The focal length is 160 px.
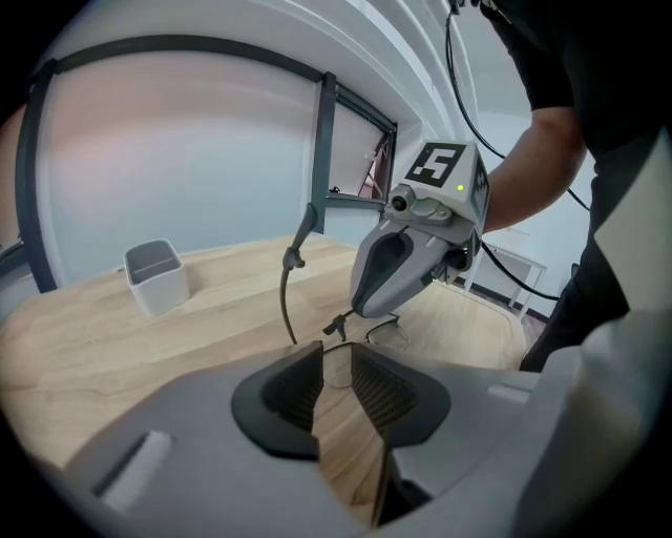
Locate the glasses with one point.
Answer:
[284, 301]

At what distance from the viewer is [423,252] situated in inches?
5.27

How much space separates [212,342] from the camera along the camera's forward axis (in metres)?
0.154

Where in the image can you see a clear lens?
[338, 361]

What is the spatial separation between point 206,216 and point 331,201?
2.656ft

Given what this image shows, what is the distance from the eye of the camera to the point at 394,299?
137 mm

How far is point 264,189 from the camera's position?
2.708 ft

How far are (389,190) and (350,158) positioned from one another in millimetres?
539

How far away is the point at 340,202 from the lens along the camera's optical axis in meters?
1.182

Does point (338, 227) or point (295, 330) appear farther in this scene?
point (338, 227)

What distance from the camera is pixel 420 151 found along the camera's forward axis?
0.139 meters

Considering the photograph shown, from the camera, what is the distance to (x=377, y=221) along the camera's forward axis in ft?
5.609

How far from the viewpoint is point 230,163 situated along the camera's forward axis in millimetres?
644

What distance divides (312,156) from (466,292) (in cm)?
110.8

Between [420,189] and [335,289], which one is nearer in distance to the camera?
[420,189]

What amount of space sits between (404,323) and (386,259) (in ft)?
0.369

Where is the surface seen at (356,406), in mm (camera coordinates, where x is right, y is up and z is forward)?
(19, -125, 114)

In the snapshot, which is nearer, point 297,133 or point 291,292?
point 291,292

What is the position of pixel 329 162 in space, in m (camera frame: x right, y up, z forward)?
(-0.038, 0.703, 0.951)
